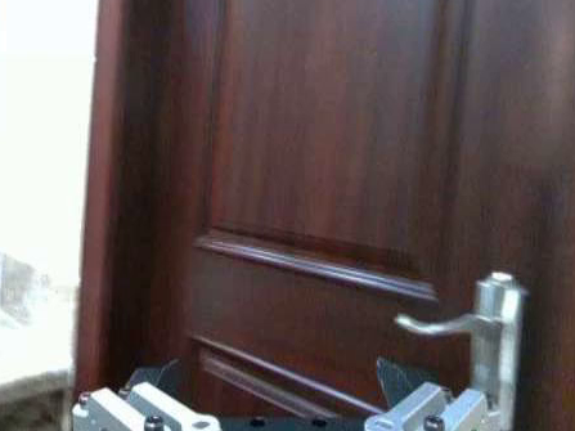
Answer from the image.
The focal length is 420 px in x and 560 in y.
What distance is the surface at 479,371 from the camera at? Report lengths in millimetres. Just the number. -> 520
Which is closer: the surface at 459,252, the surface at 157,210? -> surface at 459,252
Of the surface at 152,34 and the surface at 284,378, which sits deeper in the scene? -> surface at 152,34
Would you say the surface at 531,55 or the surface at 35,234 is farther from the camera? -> surface at 35,234
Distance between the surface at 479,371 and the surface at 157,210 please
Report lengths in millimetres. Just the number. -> 609
